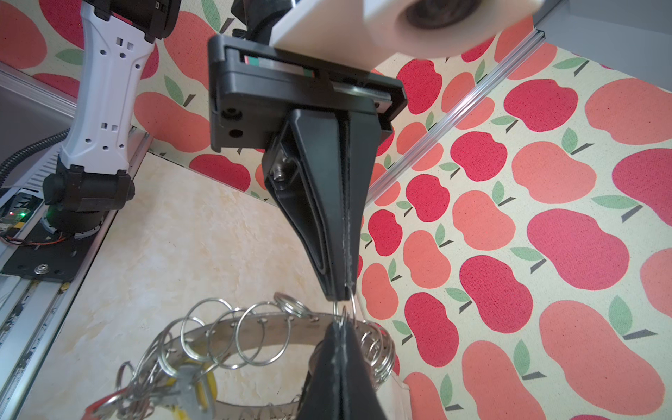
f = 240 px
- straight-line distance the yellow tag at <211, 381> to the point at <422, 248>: 77.6 centimeters.
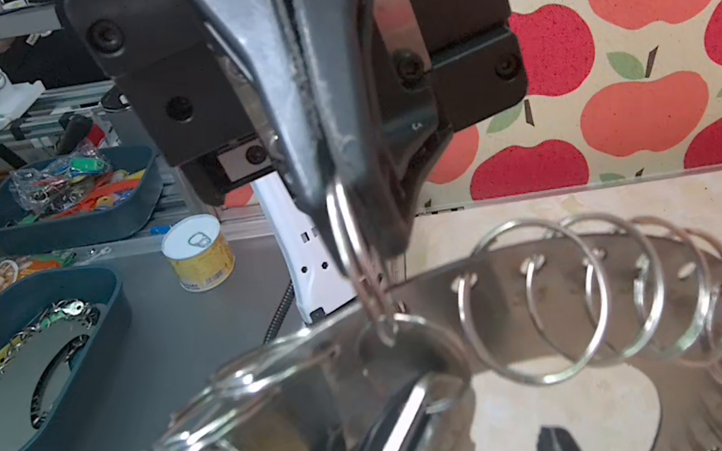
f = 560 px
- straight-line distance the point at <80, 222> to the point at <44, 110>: 48.0 centimeters.
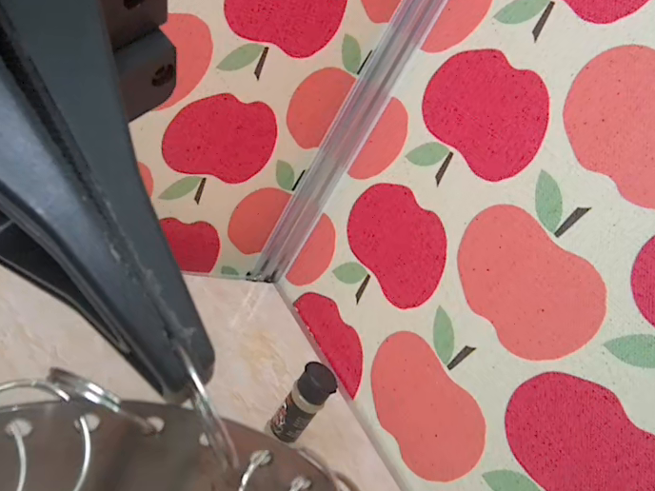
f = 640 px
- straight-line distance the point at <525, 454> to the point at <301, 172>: 48.1 centimeters.
